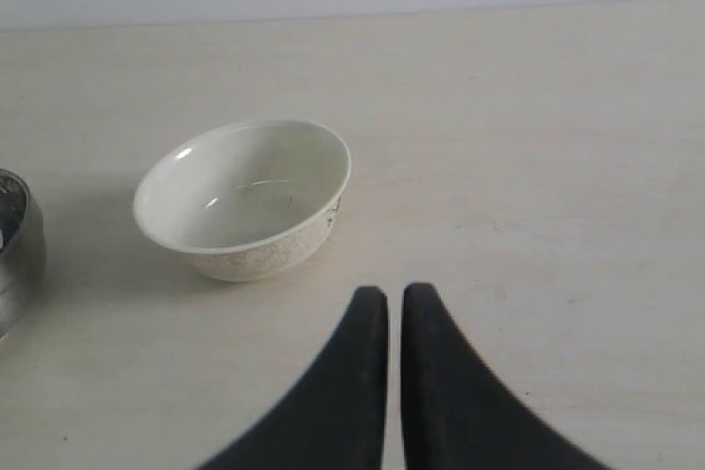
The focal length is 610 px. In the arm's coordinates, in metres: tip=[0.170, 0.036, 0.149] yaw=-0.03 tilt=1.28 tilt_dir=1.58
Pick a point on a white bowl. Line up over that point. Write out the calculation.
White bowl: at (244, 197)
Spot straight below the gripper: below the image
Error right in the image ≈ -0.117 m
Error up in the image ≈ 0.241 m
Image right, in the arm's axes = (cos(yaw), sin(yaw)) = (cos(-0.03), sin(-0.03)) = (1.000, -0.030)
Image up, in the arm's axes = (-sin(yaw), cos(yaw)) = (0.030, 1.000)
Move = error right · image right + error up · image up = -0.117 · (1.000, -0.030) + 0.241 · (0.030, 1.000) = (-0.110, 0.245) m
Goal = tip + move = (0.170, 0.036) + (-0.110, 0.245) = (0.060, 0.281) m
Length of the move = √((-0.110)² + 0.245²) = 0.269 m
Lined up before moving (within 0.02 m)? 0.269 ≥ 0.02, so no
